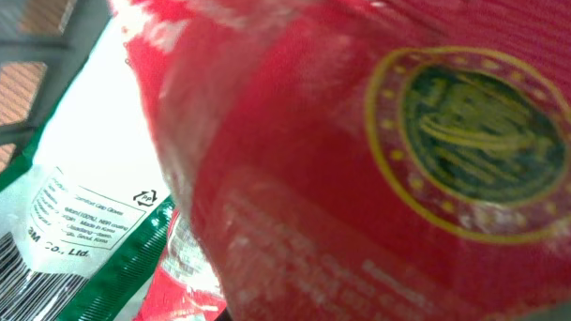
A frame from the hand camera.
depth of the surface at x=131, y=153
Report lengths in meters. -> about 0.101 m
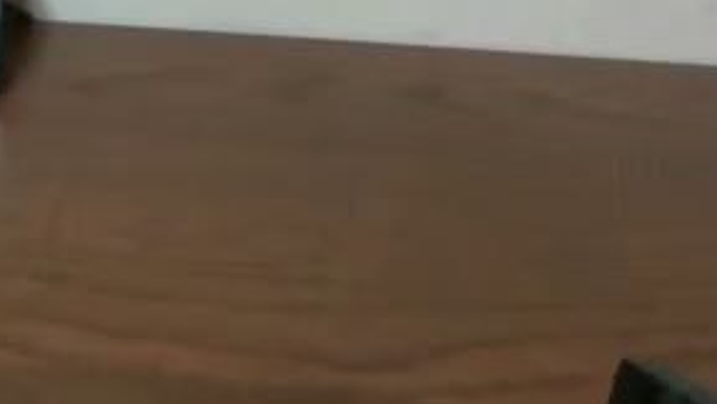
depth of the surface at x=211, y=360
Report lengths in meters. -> about 0.326 m
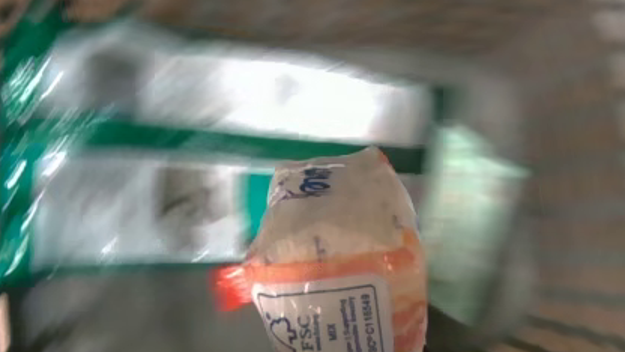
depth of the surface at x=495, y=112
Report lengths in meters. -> about 0.373 m
